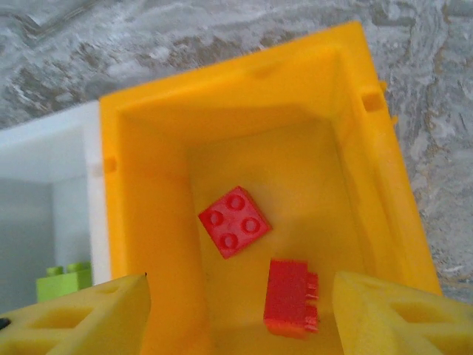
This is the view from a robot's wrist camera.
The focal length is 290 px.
To get rid of the part of the orange-yellow bin at pixel (151,222) with a single half-width crop, which side should I cut away, left or right?
Answer:
left
If you push the white bin at pixel (66,150) toward the centre of the photo, on which side of it are you, left or right?
Answer:
left
